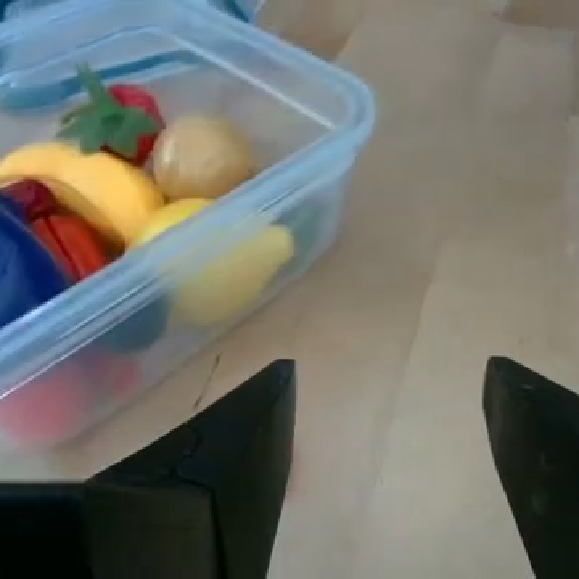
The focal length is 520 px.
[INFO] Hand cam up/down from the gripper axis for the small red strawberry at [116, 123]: Up.
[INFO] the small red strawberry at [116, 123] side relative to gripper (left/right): Left.
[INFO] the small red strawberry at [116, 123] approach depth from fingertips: 12.2 centimeters.
